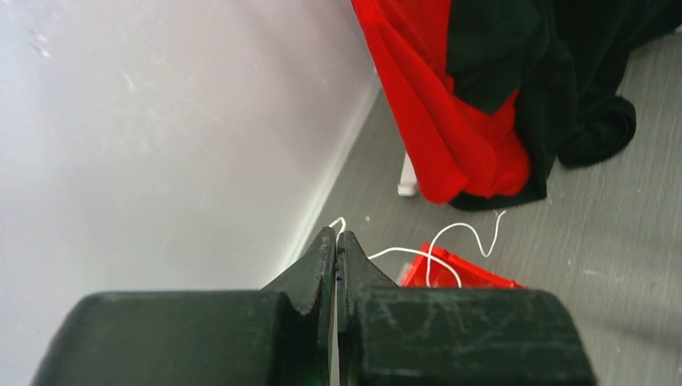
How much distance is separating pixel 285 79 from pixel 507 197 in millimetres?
401

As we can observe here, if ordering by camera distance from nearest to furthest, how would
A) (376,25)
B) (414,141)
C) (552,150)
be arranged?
(376,25), (414,141), (552,150)

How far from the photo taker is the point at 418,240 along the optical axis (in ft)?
1.807

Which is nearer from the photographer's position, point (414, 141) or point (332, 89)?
point (414, 141)

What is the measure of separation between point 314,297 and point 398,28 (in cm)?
25.3

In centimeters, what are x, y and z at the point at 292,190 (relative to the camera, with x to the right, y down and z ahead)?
(-9.0, -0.9, 64.7)

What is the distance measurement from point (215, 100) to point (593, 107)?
1.726ft

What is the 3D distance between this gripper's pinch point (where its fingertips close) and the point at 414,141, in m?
0.217

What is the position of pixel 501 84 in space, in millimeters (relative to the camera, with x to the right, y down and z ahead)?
(148, -102, 318)

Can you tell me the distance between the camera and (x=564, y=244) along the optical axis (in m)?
0.448

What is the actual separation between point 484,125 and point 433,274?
211mm

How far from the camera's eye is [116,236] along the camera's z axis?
43.5cm

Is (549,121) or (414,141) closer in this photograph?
(414,141)

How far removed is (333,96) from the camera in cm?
68.9

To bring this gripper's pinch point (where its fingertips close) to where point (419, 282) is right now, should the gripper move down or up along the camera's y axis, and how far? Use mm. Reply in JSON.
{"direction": "down", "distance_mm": 98}

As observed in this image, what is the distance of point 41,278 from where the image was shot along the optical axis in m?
0.384

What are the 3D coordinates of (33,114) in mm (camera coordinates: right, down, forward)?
(-315, -83, 353)

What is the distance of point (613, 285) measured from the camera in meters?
0.404

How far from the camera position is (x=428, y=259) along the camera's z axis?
0.460 meters

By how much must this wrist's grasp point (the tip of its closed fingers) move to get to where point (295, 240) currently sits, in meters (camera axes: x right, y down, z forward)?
(-0.084, 0.070, 0.520)

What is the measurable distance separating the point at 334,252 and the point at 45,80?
1.347 ft

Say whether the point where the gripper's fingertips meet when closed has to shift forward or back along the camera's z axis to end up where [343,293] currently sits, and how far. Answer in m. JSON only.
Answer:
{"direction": "back", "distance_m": 0.068}

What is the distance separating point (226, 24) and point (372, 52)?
0.320m

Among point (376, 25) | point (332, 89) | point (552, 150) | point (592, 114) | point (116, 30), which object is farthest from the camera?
point (332, 89)

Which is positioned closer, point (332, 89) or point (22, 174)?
point (22, 174)

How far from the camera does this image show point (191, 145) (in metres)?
0.486

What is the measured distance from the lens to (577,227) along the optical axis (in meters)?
0.449
